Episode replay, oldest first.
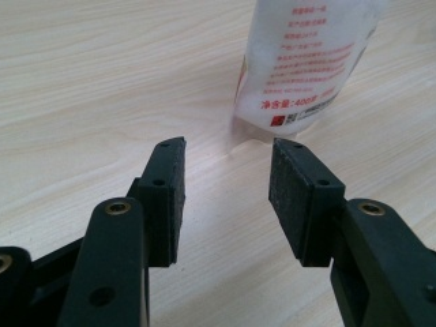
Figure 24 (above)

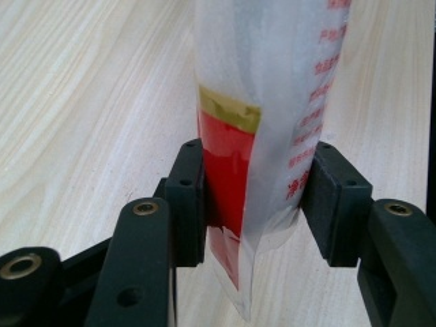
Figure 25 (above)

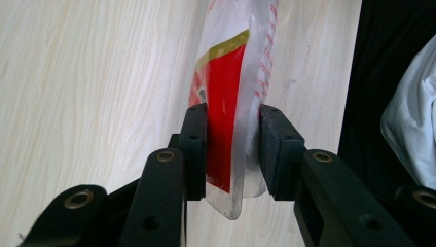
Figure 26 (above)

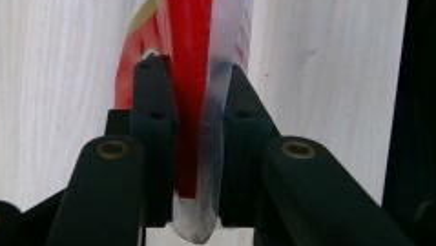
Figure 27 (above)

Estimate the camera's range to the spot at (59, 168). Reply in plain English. It's 34.8 centimeters away.
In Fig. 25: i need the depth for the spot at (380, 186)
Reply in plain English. It's roughly 18.5 centimeters from the lens.
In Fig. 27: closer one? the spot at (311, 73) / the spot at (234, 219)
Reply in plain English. Going with the spot at (234, 219).
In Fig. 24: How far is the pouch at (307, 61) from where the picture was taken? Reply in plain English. Roughly 15.7 centimeters from the viewpoint.
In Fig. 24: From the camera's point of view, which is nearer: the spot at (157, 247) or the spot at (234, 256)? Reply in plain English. Should be the spot at (157, 247).
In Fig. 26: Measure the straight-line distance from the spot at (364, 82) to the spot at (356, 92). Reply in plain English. I'd say 1.9 centimeters.
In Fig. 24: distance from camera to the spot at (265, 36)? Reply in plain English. I'd say 13.7 centimeters.
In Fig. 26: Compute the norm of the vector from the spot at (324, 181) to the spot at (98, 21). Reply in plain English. It comes to 37.1 centimeters.
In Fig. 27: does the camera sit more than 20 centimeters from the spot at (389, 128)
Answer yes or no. Yes.
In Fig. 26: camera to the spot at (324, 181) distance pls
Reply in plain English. Its depth is about 6.4 centimeters.
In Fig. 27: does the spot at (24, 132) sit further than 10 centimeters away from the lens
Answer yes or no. Yes.
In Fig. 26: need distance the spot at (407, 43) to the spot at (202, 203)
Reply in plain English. My estimate is 40.0 centimeters.
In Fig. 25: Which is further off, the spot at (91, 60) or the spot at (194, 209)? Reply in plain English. The spot at (91, 60).
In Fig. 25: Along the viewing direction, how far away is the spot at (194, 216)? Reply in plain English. Estimated at 8.0 centimeters.
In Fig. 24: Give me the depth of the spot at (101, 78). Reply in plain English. Approximately 22.6 centimeters.
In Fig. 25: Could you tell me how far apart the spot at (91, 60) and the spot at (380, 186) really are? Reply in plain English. They're about 23.4 centimeters apart.
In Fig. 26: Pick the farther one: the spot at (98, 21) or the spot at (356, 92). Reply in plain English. The spot at (356, 92) is deeper.
